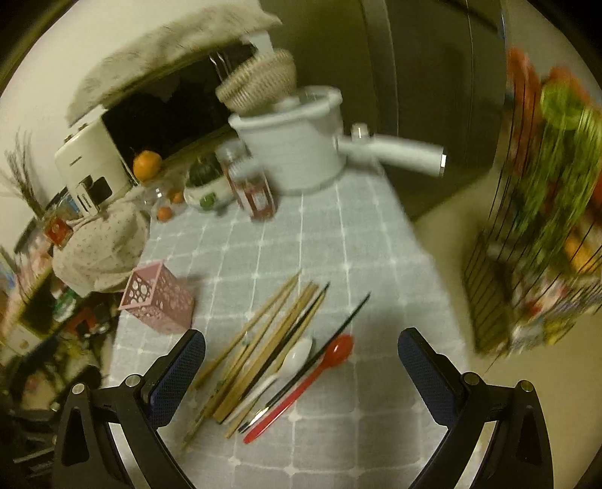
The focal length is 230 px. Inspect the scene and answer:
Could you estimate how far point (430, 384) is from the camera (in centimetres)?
7.1

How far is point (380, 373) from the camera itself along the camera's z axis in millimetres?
239

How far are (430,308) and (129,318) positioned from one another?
534mm

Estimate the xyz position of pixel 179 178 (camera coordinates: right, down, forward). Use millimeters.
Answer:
(-341, -238, 546)

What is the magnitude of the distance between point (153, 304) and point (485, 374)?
73.8 centimetres

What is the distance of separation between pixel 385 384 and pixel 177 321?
0.30 metres

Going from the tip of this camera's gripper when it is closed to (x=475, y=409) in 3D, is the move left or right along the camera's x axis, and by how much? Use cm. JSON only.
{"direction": "right", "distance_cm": 5.4}

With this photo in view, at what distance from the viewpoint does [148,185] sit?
46.0 centimetres

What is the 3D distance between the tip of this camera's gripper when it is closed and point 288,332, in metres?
0.18

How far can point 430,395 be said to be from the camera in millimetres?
69

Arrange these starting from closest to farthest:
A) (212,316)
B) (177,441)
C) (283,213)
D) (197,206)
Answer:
(177,441)
(212,316)
(283,213)
(197,206)

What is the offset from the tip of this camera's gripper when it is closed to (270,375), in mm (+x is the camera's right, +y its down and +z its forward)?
(-42, 101, 134)

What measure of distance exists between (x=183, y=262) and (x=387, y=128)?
55.1cm

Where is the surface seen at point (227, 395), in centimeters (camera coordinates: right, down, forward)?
(-9.7, 16.9, 25.3)

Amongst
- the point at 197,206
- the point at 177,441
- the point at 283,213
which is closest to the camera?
the point at 177,441

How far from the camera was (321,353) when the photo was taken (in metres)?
0.27

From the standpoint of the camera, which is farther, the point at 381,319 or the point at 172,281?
the point at 172,281

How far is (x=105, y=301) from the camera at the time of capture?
66.7 centimetres

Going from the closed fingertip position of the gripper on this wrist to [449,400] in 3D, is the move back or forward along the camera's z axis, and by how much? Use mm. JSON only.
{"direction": "back", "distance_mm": 72}

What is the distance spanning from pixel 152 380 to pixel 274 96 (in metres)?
0.46

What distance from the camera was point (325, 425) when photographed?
21.4 centimetres

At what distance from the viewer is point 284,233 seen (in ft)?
1.36

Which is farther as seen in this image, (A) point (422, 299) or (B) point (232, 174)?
(B) point (232, 174)

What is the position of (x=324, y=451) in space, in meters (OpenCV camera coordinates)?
(0.023, 0.207, 0.194)

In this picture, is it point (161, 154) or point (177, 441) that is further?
point (161, 154)

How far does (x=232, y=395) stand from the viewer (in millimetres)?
249

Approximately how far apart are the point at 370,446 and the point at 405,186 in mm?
652
